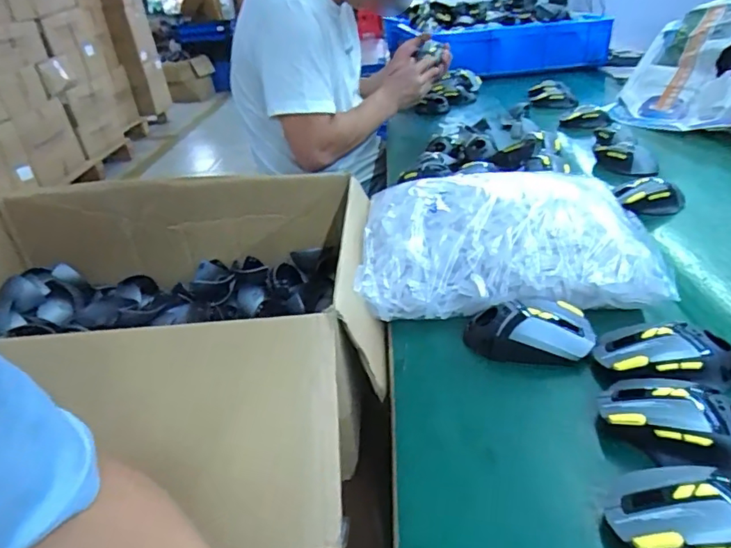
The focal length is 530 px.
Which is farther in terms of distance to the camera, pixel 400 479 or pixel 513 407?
pixel 513 407

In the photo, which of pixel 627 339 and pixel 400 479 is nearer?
pixel 400 479

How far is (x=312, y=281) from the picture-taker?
0.774 meters

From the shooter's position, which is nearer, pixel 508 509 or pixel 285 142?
pixel 508 509

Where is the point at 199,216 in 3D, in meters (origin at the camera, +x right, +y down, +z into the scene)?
(-0.237, -0.083, 0.787)

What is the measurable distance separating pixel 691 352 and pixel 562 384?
10.7 centimetres

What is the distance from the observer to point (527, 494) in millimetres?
368

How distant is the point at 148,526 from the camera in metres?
0.312

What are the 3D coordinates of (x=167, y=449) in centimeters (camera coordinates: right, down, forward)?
(-14.9, 13.3, 41.6)

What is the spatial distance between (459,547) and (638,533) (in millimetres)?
111

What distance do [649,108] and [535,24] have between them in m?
0.565

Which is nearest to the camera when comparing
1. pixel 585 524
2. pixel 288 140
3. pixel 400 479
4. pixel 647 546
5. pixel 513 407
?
pixel 647 546

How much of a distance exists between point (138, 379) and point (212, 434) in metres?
0.073

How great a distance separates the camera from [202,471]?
0.412 metres

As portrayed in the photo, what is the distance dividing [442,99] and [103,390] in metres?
1.133

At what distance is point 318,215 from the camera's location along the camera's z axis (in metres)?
0.757

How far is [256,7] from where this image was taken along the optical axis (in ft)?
3.745

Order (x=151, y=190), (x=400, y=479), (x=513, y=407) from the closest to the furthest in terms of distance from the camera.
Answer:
(x=400, y=479) < (x=513, y=407) < (x=151, y=190)

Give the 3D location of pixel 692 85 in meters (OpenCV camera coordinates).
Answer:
(0.688, -0.398, 1.059)

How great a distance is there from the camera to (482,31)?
5.081ft

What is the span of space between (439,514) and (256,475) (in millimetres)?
143

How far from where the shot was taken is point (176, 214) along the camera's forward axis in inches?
31.16

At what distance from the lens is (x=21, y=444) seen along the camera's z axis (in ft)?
0.934
